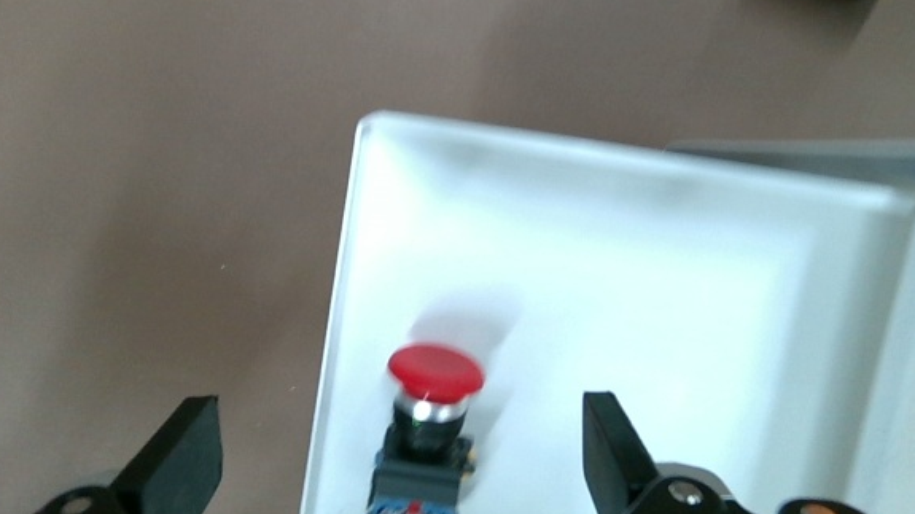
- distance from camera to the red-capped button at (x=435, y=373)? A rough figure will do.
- 24 cm
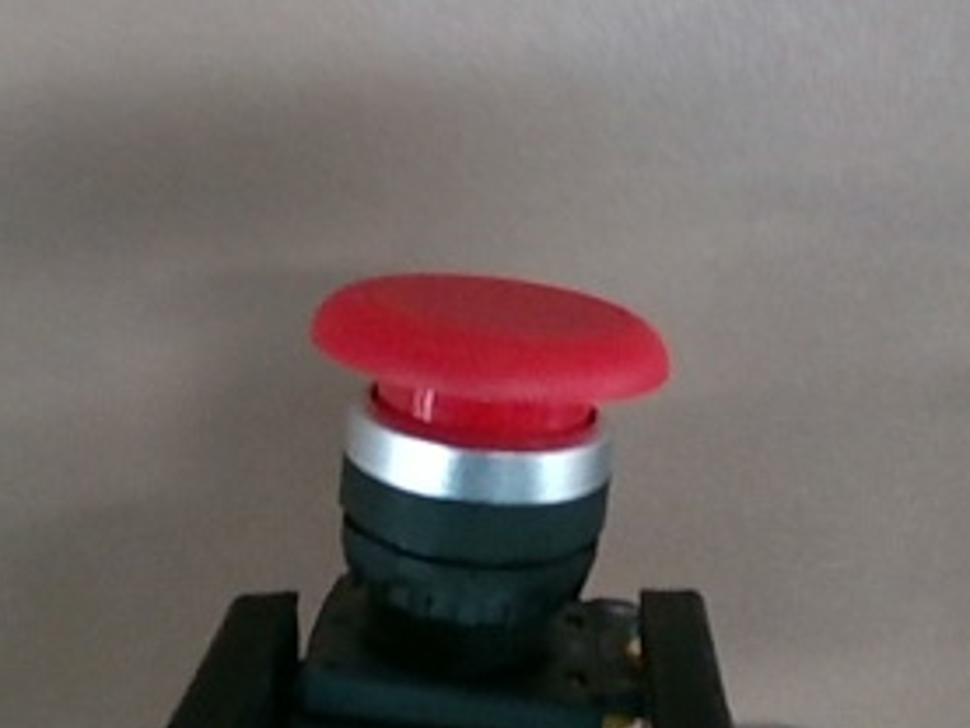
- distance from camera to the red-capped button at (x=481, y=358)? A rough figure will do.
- 14 cm
